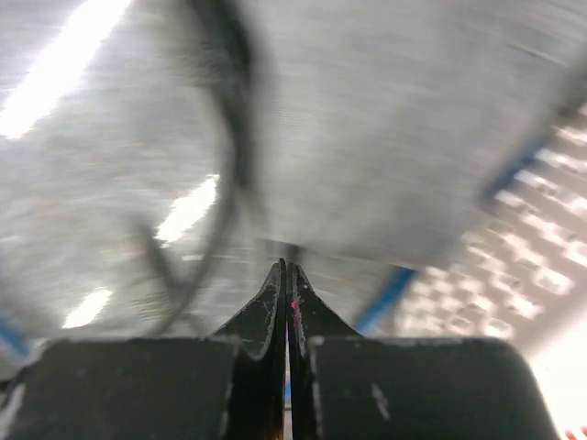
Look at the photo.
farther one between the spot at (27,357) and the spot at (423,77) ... the spot at (27,357)
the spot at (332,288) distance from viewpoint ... 19.3cm
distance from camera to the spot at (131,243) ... 16.9cm
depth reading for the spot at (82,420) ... 2.9cm
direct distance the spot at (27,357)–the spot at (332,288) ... 17.1cm
